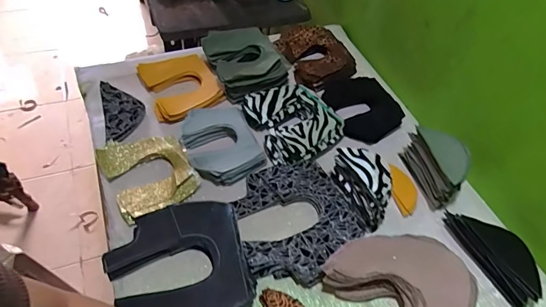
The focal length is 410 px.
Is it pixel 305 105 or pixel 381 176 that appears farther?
pixel 305 105

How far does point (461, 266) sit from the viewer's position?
1.891 feet

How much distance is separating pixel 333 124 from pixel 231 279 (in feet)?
1.079

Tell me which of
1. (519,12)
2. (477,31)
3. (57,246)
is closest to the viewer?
(519,12)

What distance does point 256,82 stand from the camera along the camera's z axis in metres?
0.792

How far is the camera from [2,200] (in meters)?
1.483

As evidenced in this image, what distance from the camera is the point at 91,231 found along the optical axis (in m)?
1.392

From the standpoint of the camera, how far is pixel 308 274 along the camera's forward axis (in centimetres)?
57.0

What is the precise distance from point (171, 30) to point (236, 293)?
666 mm

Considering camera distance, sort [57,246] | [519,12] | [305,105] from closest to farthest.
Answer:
[519,12], [305,105], [57,246]

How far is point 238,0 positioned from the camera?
106.9cm

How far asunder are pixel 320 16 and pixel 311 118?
1.510 feet

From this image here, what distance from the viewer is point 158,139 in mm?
730

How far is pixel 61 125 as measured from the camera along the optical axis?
178.2 cm

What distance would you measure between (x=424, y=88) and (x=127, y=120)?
56.6 cm

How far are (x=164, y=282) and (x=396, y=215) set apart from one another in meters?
0.378

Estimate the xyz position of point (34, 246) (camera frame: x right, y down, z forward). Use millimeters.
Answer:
(-795, 309, 1362)

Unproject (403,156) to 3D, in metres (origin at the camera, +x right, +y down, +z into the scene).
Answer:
(0.234, 0.005, 0.734)

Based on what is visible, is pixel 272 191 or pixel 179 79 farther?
pixel 179 79

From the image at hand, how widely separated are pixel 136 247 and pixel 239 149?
0.228 m

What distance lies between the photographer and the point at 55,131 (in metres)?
1.776

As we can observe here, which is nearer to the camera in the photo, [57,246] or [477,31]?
[477,31]

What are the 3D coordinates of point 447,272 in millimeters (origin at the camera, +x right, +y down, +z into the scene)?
(243, 166, 568)
